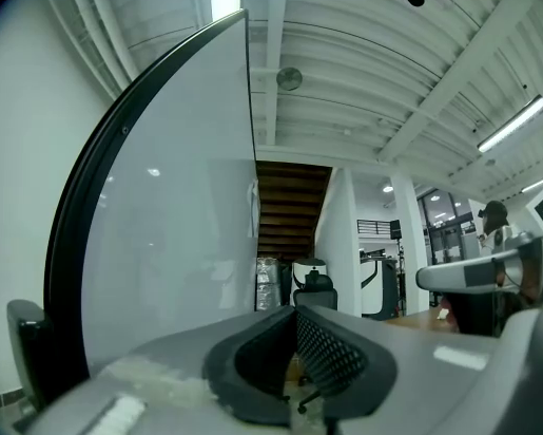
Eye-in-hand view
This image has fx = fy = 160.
Operator: Point [406, 194] — depth?
Robot: The camera is 1.74 m from point [406, 194].
Operator: Point [266, 195] — depth?
Robot: The camera is 2.58 m from point [266, 195].
Operator: Point [385, 174] — depth?
Robot: The camera is 2.00 m from point [385, 174].
Operator: Point [395, 158] — depth?
Robot: The camera is 1.93 m from point [395, 158].
Operator: Point [417, 177] — depth?
Robot: The camera is 1.91 m from point [417, 177].
